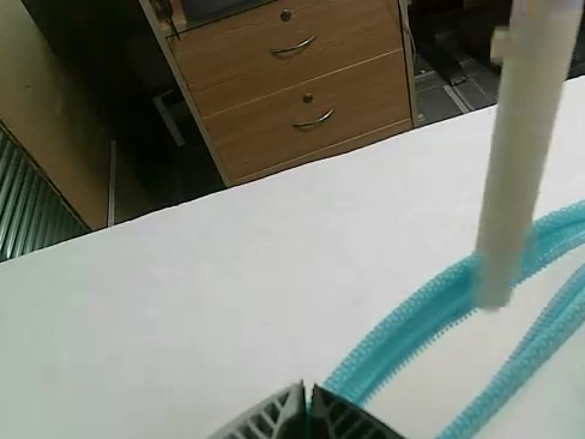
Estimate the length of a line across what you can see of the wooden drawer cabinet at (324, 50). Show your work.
Real size ≈ 63.8 cm
Opposite edges: (186, 93), (403, 27)
Size in the image = √((403 − 186)² + (93 − 27)²) = 227 px
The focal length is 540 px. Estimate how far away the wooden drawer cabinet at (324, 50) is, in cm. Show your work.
Distance = focal length × real size ÷ size in the image = 540 × 63.8 ÷ 227 = 151.8 cm
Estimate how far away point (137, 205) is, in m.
2.161
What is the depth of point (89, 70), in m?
2.156
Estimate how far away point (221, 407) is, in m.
0.457
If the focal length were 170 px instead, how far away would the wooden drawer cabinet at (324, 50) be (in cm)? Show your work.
Distance = focal length × real size ÷ size in the image = 170 × 63.8 ÷ 227 = 47.8 cm
